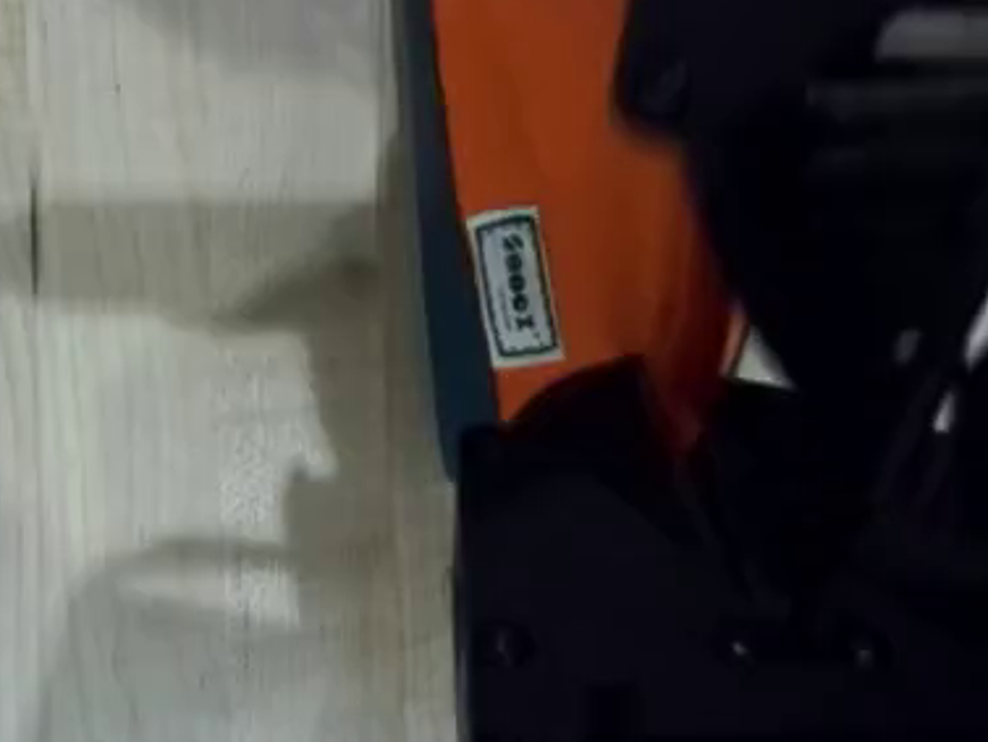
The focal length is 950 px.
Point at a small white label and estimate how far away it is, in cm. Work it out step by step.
Location: (512, 279)
Edge pixels: (500, 211), (528, 366)
Apparent size = √((528 − 500)² + (366 − 211)²) = 158 px
Physical size ≈ 3.4 cm
Depth = focal length × physical size / apparent size = 950 × 3.4 / 158 = 20.4 cm
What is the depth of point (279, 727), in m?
0.257
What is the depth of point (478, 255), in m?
0.209
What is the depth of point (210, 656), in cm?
25.5
